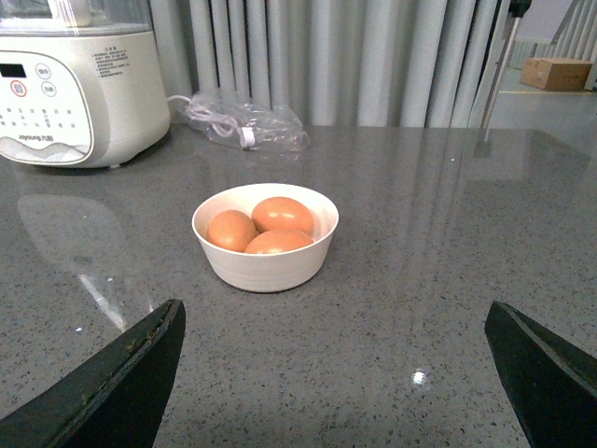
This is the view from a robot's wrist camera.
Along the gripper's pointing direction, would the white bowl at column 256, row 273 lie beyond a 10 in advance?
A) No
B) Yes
A) No
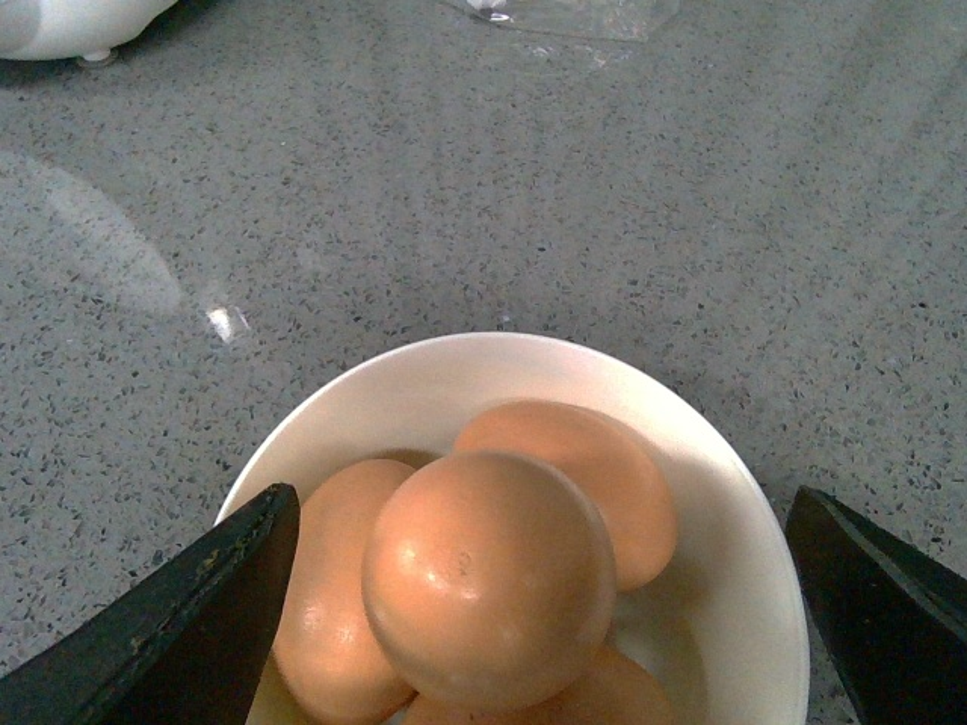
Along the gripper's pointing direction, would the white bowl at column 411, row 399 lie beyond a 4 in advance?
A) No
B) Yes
A) No
